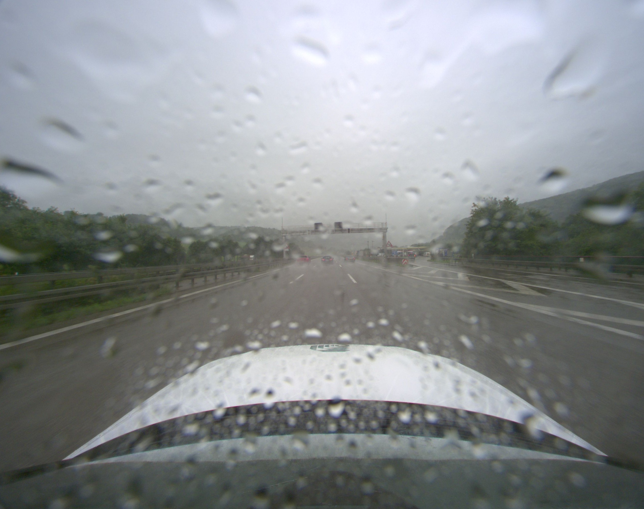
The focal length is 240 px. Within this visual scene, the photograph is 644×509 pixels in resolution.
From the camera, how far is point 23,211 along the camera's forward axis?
39358 mm

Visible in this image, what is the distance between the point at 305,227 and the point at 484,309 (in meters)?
39.8

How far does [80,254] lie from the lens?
35792 millimetres

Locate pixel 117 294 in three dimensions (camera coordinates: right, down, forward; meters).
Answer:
(-7.47, 1.46, 8.59)

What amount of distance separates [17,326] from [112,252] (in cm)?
4892

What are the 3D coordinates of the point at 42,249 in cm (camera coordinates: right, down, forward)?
(-3663, -50, 3103)

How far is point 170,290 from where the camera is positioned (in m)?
10.2

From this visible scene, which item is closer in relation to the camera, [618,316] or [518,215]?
[618,316]

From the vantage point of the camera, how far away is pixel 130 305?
813 cm

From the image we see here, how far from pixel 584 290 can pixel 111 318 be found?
16.1 m

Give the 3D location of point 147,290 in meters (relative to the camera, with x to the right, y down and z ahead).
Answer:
(-7.28, 1.50, 9.78)

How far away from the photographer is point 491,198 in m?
33.3

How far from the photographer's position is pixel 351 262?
42793 mm

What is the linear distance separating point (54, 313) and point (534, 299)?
1393cm

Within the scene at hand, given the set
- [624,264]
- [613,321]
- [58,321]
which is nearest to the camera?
[613,321]

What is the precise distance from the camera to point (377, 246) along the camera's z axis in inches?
1637

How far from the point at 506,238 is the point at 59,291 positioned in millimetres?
41296

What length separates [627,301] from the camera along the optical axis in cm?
725

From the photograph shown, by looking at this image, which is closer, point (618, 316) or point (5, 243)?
point (618, 316)

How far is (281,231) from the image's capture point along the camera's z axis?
41.1 meters

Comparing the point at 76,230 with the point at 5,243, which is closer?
the point at 5,243

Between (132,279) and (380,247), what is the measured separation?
36343 mm

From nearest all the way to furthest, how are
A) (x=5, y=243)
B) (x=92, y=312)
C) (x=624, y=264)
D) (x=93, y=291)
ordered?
(x=92, y=312), (x=93, y=291), (x=624, y=264), (x=5, y=243)
